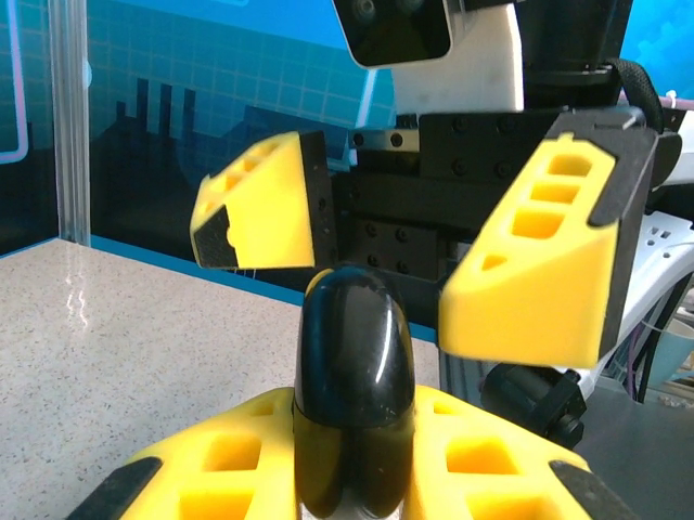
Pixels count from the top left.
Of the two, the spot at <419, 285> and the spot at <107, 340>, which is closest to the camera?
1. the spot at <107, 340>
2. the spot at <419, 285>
1.
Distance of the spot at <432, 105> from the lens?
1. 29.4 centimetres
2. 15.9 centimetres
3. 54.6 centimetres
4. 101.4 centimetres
2.
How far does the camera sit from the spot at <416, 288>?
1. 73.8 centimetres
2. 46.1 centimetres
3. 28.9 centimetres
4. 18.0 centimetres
1.
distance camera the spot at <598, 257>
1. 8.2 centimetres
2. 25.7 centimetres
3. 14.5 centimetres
1.
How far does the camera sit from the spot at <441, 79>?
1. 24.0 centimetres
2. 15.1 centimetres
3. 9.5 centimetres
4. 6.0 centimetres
2.
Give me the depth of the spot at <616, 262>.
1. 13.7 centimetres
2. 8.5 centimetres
2.
